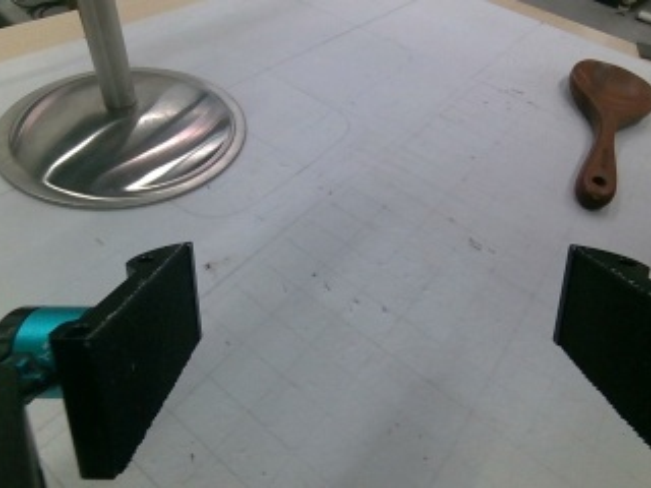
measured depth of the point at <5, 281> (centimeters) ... 20.1
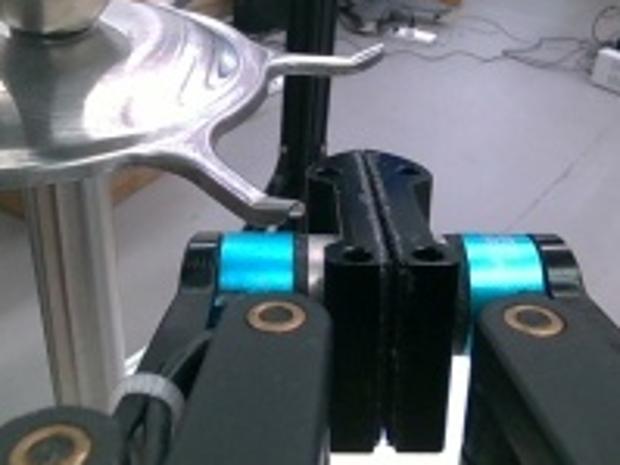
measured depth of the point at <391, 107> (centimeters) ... 265.0
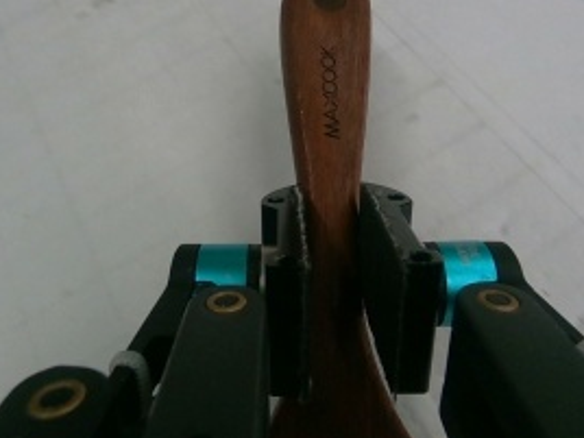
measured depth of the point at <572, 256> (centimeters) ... 12.2
